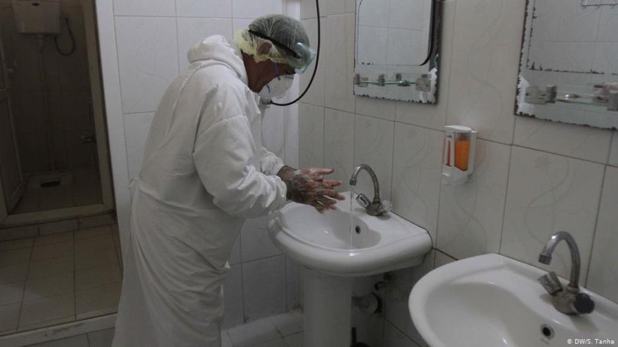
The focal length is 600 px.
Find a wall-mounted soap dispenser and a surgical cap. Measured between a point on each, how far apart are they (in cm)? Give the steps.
Wall-mounted soap dispenser: pixel (458, 154), depth ≈ 169.8 cm
Surgical cap: pixel (280, 39), depth ≈ 184.8 cm
Offset in the image plane ≈ 62.6 cm
Depth offset = 184.8 - 169.8 = 15.0 cm
Distance = sqrt(offset in the image plane^2 + depth offset^2) = sqrt(62.6^2 + 15.0^2) = 64.4 cm
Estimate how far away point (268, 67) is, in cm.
188.5
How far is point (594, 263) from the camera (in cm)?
145.9
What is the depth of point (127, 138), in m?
2.346
